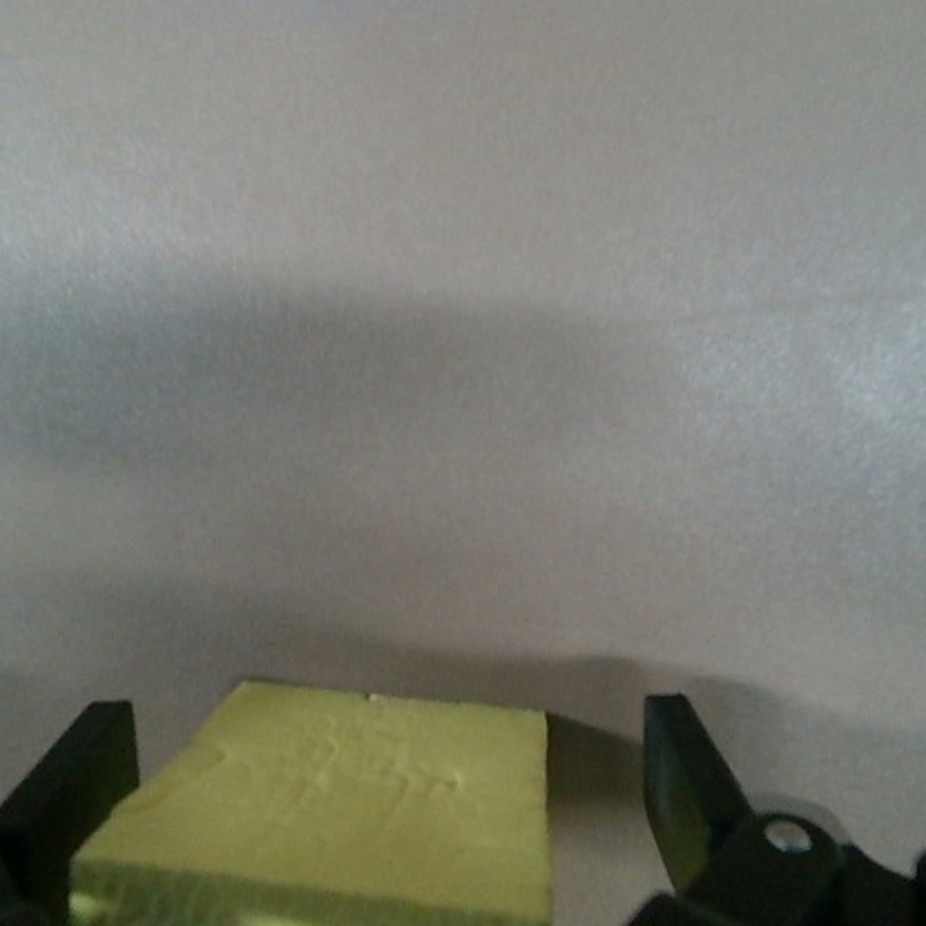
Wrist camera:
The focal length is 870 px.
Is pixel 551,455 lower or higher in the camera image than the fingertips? higher
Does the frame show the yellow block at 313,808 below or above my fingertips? below
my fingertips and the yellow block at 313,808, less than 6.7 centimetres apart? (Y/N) Y
